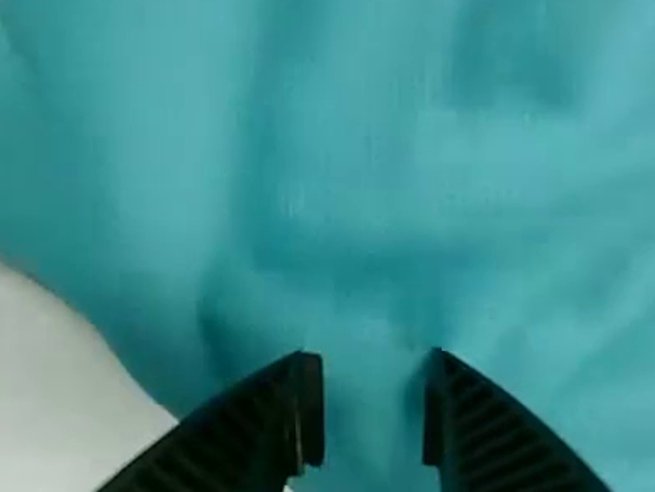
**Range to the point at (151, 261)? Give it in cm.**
14.1 cm

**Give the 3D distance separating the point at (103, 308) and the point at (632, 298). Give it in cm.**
10.4 cm

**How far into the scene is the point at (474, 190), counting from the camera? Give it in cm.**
14.2 cm

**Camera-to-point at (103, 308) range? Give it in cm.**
14.6 cm

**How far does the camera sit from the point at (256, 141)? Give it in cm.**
13.9 cm

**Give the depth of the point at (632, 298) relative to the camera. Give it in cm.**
15.0 cm

